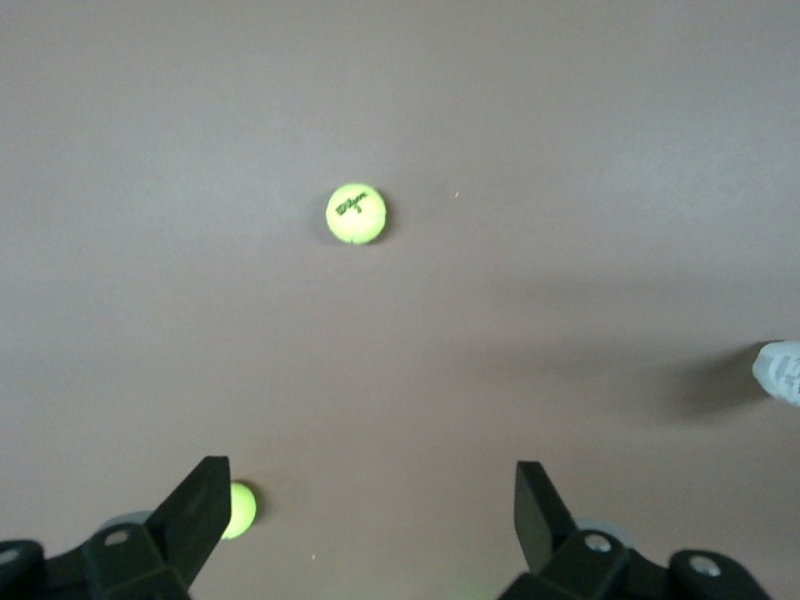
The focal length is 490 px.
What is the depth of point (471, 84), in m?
0.573
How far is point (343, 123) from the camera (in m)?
0.585
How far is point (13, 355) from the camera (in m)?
0.645
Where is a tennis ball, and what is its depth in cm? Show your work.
Pixel: (356, 206)
Edge pixels: (356, 184), (356, 244)
Apparent size = 244 - 184 = 60 px
Physical size ≈ 6.8 cm
Depth = focal length * physical size / apparent size = 490 * 6.8 / 60 = 55.5 cm
